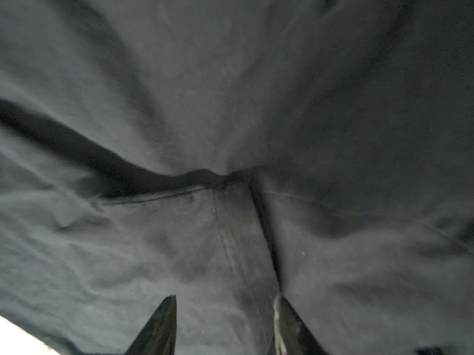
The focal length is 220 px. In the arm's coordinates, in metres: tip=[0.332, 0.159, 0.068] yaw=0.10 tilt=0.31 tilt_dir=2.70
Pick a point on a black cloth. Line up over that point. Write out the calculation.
Black cloth: pixel (222, 151)
Spot straight below the gripper: (246, 238)
Offset right in the image ≈ -0.015 m
Offset up in the image ≈ 0.056 m
Image right, in the arm's axes = (cos(yaw), sin(yaw)) = (cos(0.10), sin(0.10)) = (0.995, 0.100)
Image up, in the arm's axes = (-sin(yaw), cos(yaw)) = (-0.100, 0.995)
Move = offset right * image right + offset up * image up = -0.015 * (0.995, 0.100) + 0.056 * (-0.100, 0.995) = (-0.021, 0.054) m
New position = tip + move = (0.332, 0.159) + (-0.021, 0.054) = (0.311, 0.213) m
Distance to move = sqrt((-0.021)^2 + 0.054^2) = 0.058 m
Lined up already (within 0.02 m)? 0.058 >= 0.02, so no
